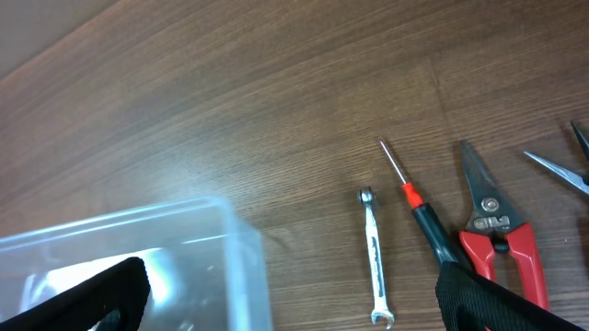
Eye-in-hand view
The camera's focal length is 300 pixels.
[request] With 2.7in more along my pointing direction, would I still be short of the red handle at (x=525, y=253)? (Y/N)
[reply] Y.
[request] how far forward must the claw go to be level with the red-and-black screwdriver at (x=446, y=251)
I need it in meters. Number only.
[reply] 0.123
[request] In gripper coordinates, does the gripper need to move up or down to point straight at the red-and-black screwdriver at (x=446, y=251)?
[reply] down
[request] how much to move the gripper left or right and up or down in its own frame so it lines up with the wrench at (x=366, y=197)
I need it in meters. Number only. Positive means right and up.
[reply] +0.065, -0.064
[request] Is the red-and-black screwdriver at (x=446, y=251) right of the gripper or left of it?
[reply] right
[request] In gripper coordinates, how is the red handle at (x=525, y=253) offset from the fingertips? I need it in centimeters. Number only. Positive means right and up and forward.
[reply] +18.1, -8.7, +11.0
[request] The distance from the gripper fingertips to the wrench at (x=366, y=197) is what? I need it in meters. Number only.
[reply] 0.180
